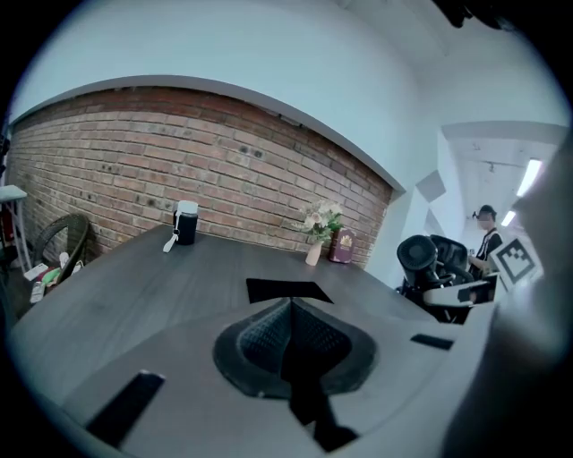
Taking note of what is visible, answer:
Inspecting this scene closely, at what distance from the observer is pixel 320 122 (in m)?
0.519

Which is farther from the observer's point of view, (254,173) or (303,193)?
(303,193)

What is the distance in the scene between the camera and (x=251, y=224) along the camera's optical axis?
67.2 centimetres

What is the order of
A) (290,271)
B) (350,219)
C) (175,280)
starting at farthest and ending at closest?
1. (350,219)
2. (290,271)
3. (175,280)

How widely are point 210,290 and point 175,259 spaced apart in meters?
0.170

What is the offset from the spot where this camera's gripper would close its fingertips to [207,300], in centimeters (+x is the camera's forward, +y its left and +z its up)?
(14.2, 18.7, -10.3)

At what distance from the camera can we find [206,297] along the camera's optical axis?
0.847 ft

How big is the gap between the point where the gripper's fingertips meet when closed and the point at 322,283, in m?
0.441

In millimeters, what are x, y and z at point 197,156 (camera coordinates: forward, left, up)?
(510, 422, 342)

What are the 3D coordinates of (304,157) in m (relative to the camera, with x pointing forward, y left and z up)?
(0.675, -0.088, 0.389)

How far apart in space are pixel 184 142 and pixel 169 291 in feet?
2.088

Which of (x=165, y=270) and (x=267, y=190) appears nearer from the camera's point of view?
(x=165, y=270)

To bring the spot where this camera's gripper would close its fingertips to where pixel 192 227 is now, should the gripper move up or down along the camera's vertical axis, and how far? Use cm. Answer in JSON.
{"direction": "up", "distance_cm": 6.1}

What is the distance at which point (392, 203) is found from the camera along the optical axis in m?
0.943

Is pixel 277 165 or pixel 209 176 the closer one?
pixel 209 176

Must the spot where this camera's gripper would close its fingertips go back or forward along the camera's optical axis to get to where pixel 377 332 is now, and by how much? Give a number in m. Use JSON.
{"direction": "back", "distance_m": 0.060}

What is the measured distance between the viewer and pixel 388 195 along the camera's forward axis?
0.957 m

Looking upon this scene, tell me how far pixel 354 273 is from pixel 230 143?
0.944 m

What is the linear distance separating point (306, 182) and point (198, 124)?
62.4 centimetres

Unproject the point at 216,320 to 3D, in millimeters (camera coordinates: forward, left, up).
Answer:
(65, 42, -54)

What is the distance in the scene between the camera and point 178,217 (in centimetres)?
38.8

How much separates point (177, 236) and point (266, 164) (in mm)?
503

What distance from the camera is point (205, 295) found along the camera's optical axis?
262 mm

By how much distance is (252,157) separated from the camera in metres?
0.596

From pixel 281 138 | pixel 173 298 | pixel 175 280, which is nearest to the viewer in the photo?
pixel 173 298

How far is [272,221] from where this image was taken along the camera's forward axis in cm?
70.6

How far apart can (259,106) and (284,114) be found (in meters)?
0.134
